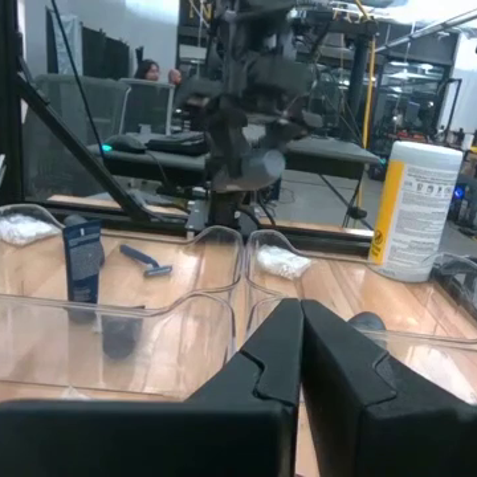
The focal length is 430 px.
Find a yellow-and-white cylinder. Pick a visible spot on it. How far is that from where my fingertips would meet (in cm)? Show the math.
Where the fingertips would meet: pixel (307, 316), depth ≈ 10.9 cm
Yellow-and-white cylinder: pixel (423, 167), depth ≈ 64.1 cm
Forward = object depth - fingertip depth = 64.1 - 10.9 = 53.2 cm
Right of the fingertips ≈ 22.5 cm
Down from the fingertips ≈ -13.1 cm
Distance = sqrt(forward^2 + right^2 + down^2) = sqrt(53.2^2 + 22.5^2 + (-13.1)^2) = 59.2 cm
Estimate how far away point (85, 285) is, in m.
0.440
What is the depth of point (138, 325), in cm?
33.0
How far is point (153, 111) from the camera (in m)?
1.760
